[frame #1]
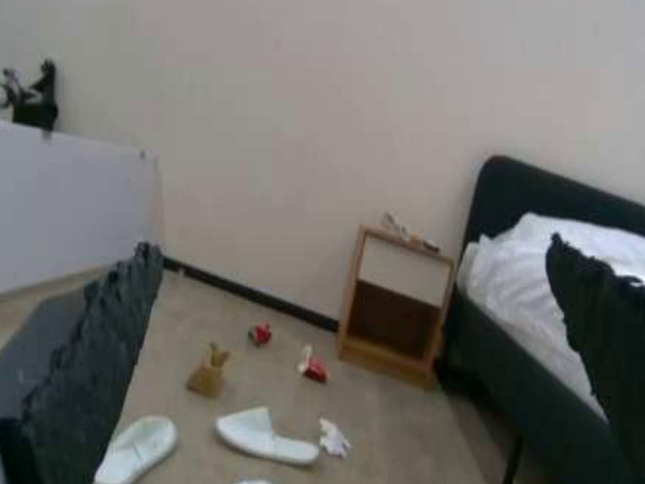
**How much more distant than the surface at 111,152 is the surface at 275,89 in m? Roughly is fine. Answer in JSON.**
{"estimate_m": 0.4}

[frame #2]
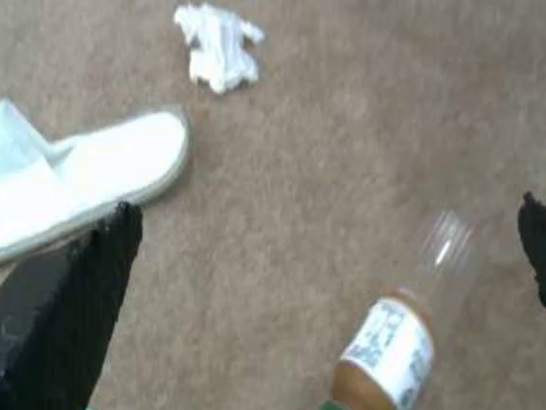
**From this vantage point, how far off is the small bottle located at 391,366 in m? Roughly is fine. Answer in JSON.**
{"estimate_m": 0.3}

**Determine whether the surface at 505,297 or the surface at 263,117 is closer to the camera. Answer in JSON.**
{"estimate": "surface at 505,297"}

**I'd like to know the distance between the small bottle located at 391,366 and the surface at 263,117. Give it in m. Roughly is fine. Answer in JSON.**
{"estimate_m": 0.3}

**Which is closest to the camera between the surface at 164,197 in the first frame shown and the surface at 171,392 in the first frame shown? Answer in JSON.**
{"estimate": "surface at 171,392 in the first frame shown"}

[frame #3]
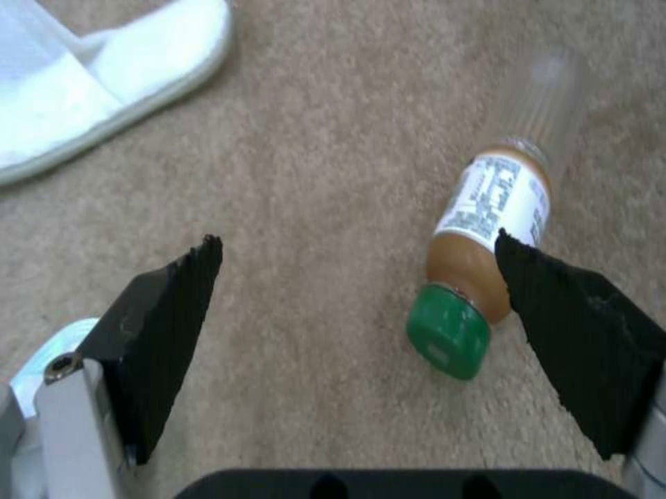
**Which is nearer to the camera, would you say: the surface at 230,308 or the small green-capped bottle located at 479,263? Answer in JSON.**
{"estimate": "small green-capped bottle located at 479,263"}

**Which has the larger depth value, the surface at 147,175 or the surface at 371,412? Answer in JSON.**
{"estimate": "surface at 147,175"}

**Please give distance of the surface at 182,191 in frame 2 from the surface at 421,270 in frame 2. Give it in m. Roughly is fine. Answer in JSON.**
{"estimate_m": 0.2}

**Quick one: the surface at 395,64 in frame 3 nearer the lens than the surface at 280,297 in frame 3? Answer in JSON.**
{"estimate": false}

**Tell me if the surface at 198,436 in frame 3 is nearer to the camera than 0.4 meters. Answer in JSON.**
{"estimate": true}

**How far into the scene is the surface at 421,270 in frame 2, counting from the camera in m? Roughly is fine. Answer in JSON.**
{"estimate_m": 0.4}

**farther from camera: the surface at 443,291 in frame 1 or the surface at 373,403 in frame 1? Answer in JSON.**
{"estimate": "surface at 443,291 in frame 1"}

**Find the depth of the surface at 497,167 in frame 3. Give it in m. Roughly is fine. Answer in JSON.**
{"estimate_m": 0.2}

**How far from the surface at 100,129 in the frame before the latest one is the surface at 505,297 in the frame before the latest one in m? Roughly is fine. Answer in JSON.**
{"estimate_m": 0.4}

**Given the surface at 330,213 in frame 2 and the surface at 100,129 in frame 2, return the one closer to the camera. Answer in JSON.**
{"estimate": "surface at 330,213 in frame 2"}

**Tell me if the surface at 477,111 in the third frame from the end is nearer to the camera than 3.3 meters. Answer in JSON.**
{"estimate": true}

